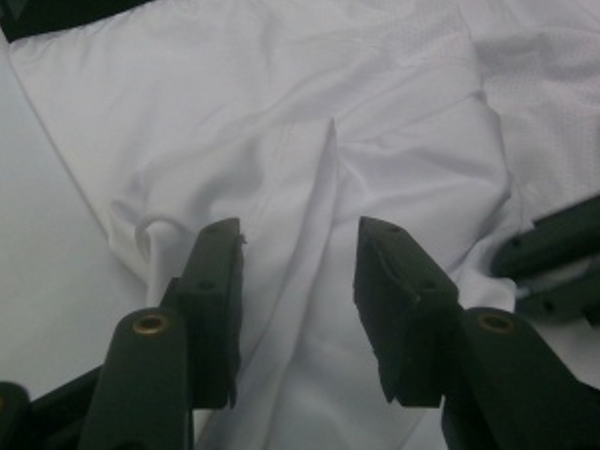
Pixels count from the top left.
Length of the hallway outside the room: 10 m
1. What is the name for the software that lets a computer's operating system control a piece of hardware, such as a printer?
A device driver
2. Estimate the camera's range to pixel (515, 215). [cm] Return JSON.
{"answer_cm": 15.1}
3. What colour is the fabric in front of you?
The fabric is white.
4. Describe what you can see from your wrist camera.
A dark two-fingered gripper is open above a piece of smooth, pale cloth with a raised fold running between its fingers. Part of another dark mechanism shows at the right edge, and there is a dark patch in the top left corner.
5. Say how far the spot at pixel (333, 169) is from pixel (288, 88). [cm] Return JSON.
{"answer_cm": 8.6}
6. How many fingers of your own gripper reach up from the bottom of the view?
Two fingers
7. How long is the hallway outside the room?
The hallway outside the room is 10 m long.
